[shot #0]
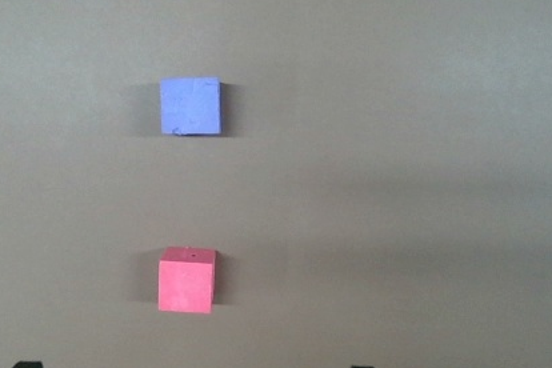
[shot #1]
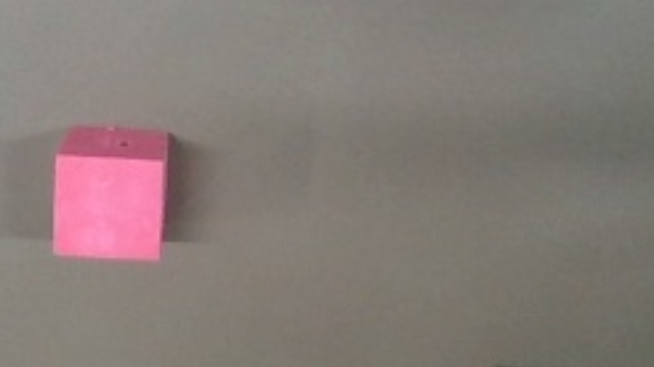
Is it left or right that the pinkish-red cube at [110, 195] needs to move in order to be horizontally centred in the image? right
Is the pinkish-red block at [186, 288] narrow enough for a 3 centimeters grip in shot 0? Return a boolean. false
